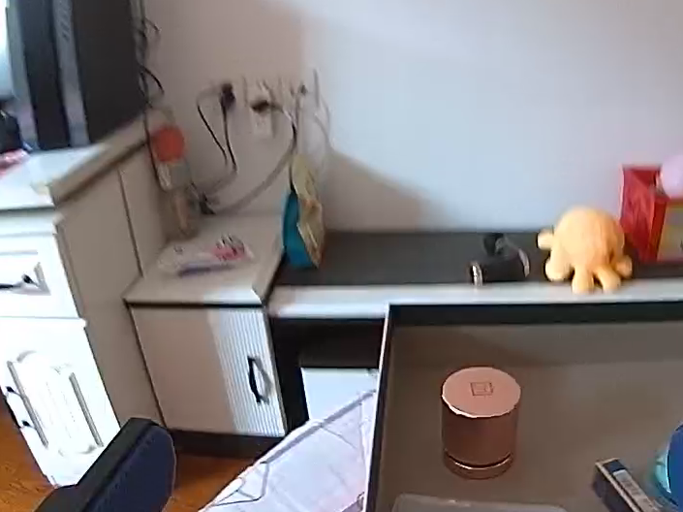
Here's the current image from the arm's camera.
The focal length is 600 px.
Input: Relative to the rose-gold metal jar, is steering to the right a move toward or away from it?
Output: Toward
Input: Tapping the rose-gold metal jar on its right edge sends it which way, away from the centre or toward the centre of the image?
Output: Toward the centre
